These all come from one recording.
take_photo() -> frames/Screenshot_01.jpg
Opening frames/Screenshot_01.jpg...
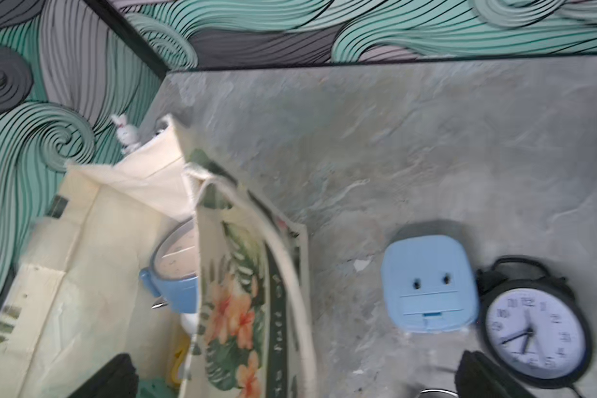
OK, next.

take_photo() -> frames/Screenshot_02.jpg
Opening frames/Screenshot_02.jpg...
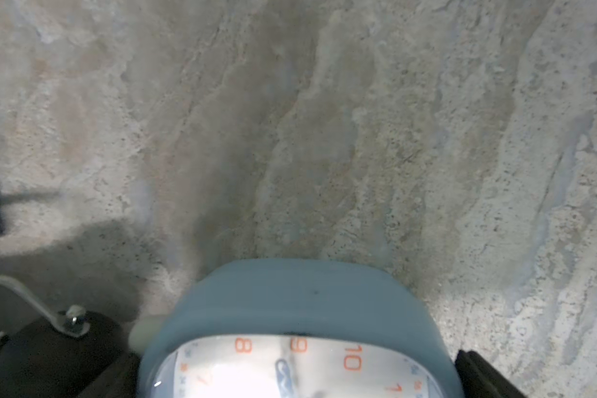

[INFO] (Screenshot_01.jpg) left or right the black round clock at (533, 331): Right.
